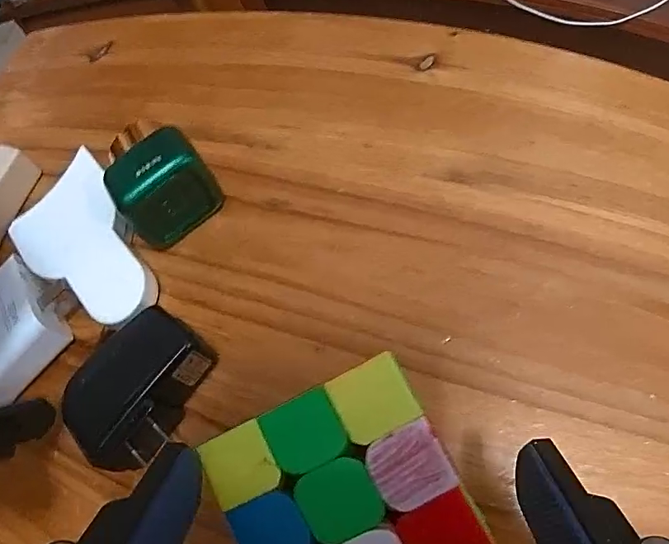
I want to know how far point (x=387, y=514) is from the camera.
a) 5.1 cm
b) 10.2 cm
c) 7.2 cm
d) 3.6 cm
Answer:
b
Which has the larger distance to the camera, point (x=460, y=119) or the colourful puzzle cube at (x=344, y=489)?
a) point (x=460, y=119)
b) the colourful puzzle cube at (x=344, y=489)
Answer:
a
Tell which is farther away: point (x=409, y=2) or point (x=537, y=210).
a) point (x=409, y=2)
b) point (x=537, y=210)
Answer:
a
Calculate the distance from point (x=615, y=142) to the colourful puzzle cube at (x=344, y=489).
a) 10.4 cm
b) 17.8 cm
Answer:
b
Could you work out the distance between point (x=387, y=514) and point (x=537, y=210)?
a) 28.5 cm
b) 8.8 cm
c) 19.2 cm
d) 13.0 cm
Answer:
d
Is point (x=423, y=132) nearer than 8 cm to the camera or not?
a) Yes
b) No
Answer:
b
